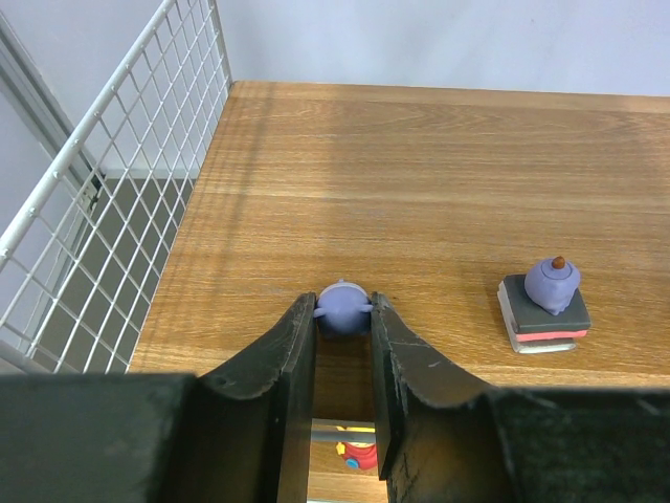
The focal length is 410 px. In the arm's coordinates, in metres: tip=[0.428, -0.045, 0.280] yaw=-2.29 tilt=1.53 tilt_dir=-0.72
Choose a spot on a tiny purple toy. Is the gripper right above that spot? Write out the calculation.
Tiny purple toy: pixel (342, 309)
Spot straight below the gripper: (342, 304)
Offset right in the image ≈ 0.001 m
Offset up in the image ≈ -0.009 m
Image right, in the arm's axes = (cos(yaw), sin(yaw)) = (cos(-2.29), sin(-2.29)) = (-0.659, -0.752)
Image up, in the arm's axes = (-sin(yaw), cos(yaw)) = (0.752, -0.659)
Move = offset right × image right + offset up × image up = 0.001 × (-0.659, -0.752) + (-0.009) × (0.752, -0.659) = (-0.007, 0.005) m
Target = tip + move = (0.428, -0.045) + (-0.007, 0.005) = (0.421, -0.040) m
Length of the move = √((-0.007)² + 0.005²) = 0.009 m
Lined up (within 0.02 m)? 0.009 < 0.02, so yes
